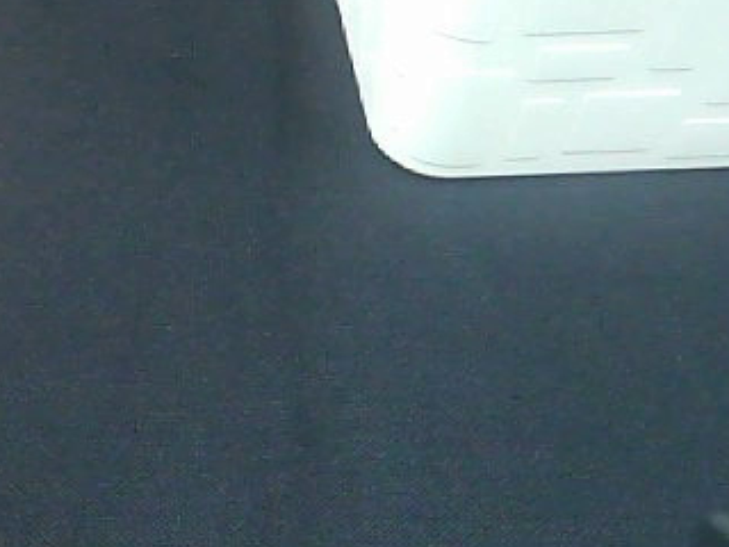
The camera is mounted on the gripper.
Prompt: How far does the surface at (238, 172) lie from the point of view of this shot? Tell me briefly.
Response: Maybe 478 mm.

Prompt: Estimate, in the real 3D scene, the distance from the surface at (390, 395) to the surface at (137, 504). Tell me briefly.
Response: ~100 mm

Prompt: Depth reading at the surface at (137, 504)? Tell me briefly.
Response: Approximately 376 mm.

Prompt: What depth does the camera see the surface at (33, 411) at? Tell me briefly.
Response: 395 mm.

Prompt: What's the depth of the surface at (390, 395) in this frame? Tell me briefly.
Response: Close to 415 mm.

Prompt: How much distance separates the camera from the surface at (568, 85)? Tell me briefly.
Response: Maybe 448 mm.

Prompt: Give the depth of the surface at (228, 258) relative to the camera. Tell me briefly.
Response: 448 mm.

